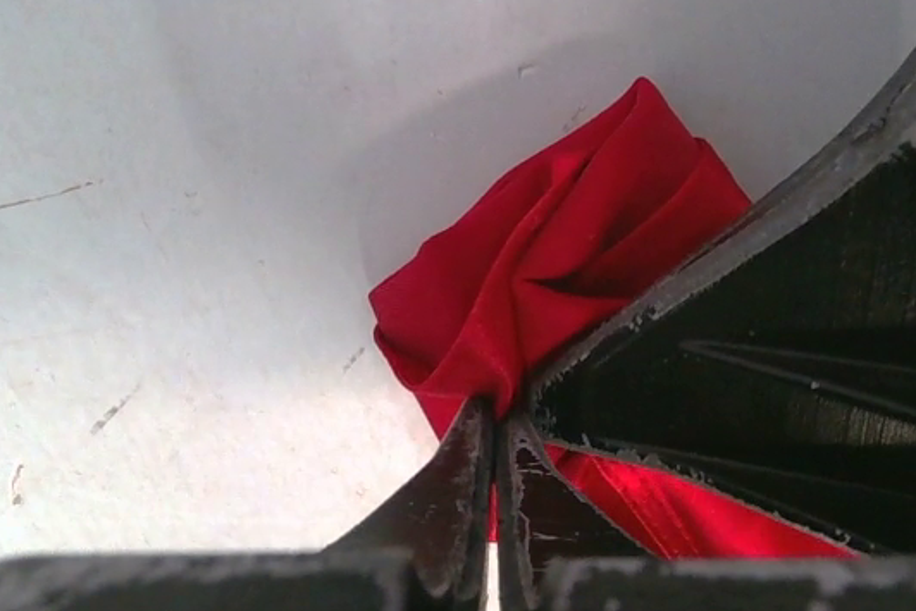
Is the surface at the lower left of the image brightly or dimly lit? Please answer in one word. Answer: Brightly
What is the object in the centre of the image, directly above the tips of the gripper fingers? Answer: It is a folded and creased piece of red cloth.
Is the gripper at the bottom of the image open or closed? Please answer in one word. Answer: Closed
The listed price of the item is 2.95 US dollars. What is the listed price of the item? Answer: 2.95 US dollars
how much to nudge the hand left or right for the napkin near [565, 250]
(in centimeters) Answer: Right 1.3 cm
